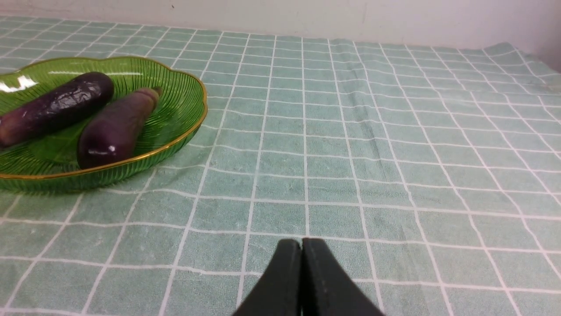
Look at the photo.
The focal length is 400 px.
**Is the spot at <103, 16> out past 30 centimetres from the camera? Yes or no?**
Yes.

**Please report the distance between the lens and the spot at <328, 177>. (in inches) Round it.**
15

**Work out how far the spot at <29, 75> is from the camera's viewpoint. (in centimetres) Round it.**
45

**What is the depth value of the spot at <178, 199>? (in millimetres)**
346

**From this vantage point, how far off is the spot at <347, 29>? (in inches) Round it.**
29

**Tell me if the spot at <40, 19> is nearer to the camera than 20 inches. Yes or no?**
No.

